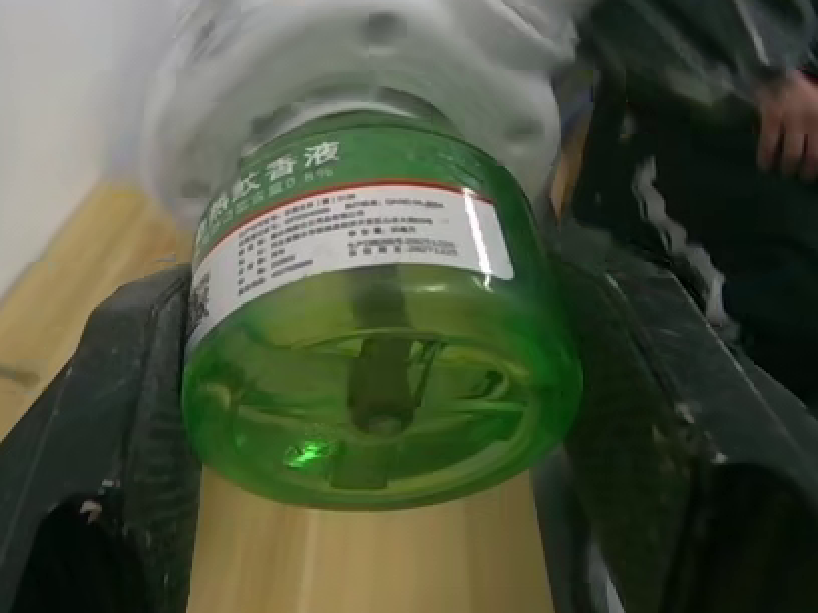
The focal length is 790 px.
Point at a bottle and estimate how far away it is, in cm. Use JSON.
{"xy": [363, 331], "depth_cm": 7.1}
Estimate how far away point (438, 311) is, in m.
0.070
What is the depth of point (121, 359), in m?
0.073
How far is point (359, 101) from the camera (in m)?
0.091
